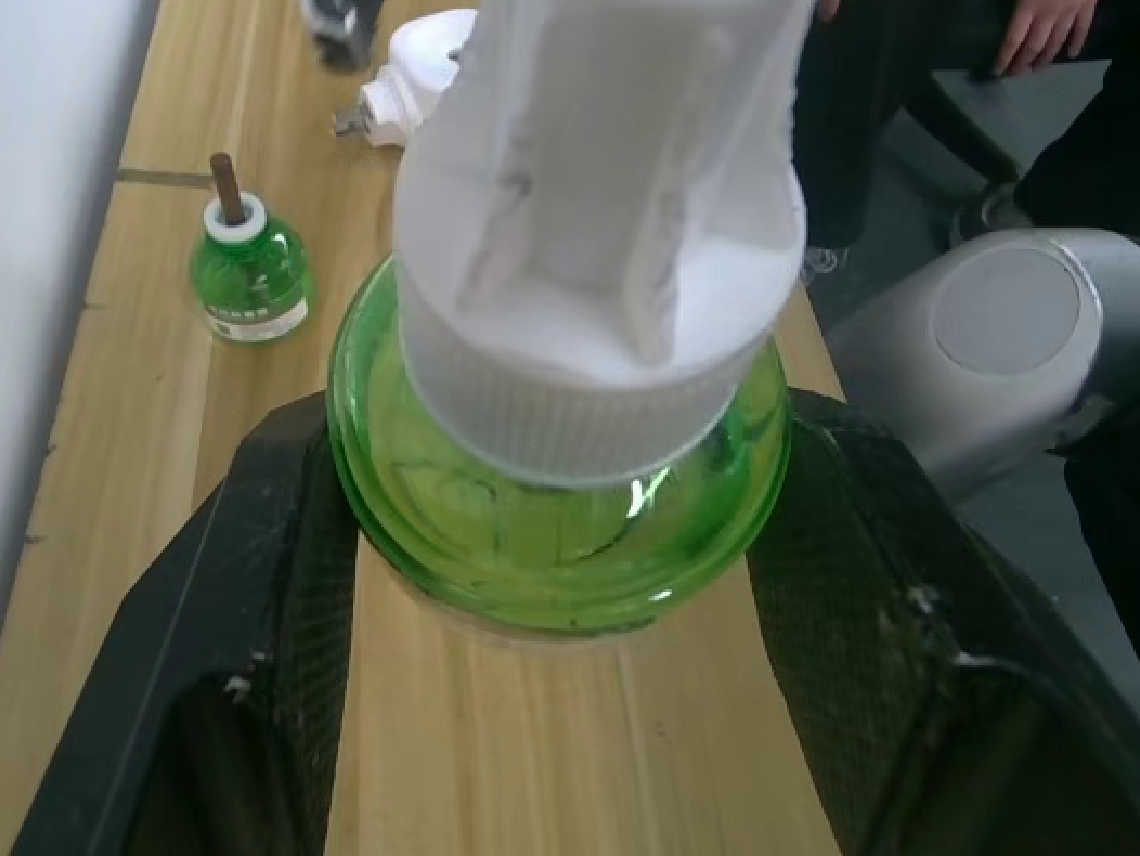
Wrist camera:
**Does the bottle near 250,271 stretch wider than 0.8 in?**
Yes

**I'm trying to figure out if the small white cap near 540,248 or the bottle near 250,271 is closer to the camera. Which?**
The small white cap

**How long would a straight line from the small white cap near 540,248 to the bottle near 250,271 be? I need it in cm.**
26.7 cm

